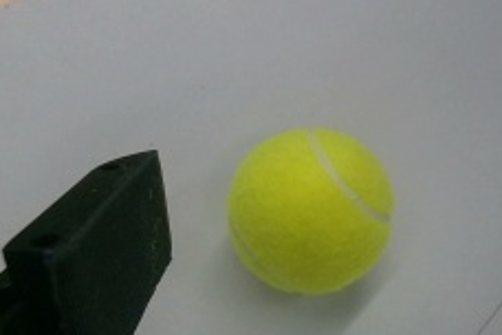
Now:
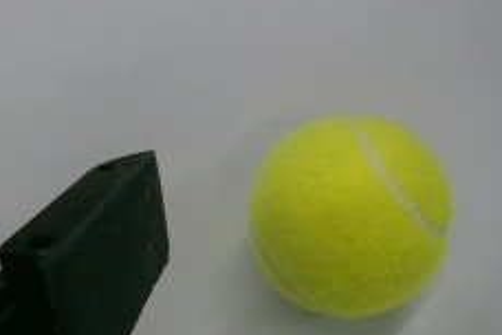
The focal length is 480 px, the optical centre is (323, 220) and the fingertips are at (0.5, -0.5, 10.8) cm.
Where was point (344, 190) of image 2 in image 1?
[301, 185]
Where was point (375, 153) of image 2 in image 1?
[326, 156]
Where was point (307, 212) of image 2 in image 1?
[272, 204]
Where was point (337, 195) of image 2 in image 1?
[296, 189]
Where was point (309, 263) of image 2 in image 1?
[275, 245]
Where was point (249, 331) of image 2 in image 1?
[231, 311]
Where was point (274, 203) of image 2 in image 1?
[246, 199]
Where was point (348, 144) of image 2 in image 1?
[304, 149]
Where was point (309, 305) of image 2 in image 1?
[278, 283]
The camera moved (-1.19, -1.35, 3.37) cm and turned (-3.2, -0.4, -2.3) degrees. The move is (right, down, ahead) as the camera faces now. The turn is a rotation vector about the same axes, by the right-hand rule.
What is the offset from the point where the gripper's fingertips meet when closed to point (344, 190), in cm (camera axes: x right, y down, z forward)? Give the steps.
Match in image 1: (301, 185)
Lens distortion: small
Corrected for the turn = (301, 185) rotated by (3.2, 0.4, 2.3) degrees = (306, 157)
Disparity in x = 306 - 344 = -38 px
Pixels from centre = 306 - 323 = -17 px
Depth = (focal length * move right - pixels from centre * move ahead) / disparity = (480 * (-1.19) - (-17) * 3.37) / (-38) = (-571.2 - (-57.29)) / (-38) = -513.91 / (-38) = 13.5 cm
Right of the camera = (x - centre x) * depth / focal length = (344 - 323) * 13.5 / 480 = 0.6 cm
Down from the camera = (y - centre y) * depth / focal length = (190 - 220) * 13.5 / 480 = -0.8 cm
From the fingertips = (right, down, depth) - fingertips = (0.6, -0.8, 13.5) - (0.5, -0.5, 10.8) = (0.1, -0.3, 2.7) cm
If I closed now, would that point be between the fingertips? no
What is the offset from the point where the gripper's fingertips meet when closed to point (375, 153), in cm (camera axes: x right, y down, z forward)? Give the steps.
Match in image 1: (326, 156)
Lens distortion: small
Corrected for the turn = (326, 156) rotated by (3.2, 0.4, 2.3) degrees = (333, 129)
Disparity in x = 333 - 375 = -42 px
Pixels from centre = 333 - 323 = 10 px
Depth = (focal length * move right - pixels from centre * move ahead) / disparity = (480 * (-1.19) - 10 * 3.37) / (-42) = (-571.2 - 33.7) / (-42) = -604.9 / (-42) = 14.4 cm
Right of the camera = (x - centre x) * depth / focal length = (375 - 323) * 14.4 / 480 = 1.6 cm
Down from the camera = (y - centre y) * depth / focal length = (153 - 220) * 14.4 / 480 = -2.0 cm
From the fingertips = (right, down, depth) - fingertips = (1.6, -2.0, 14.4) - (0.5, -0.5, 10.8) = (1.1, -1.5, 3.6) cm
If I closed now, would that point be between the fingertips? no
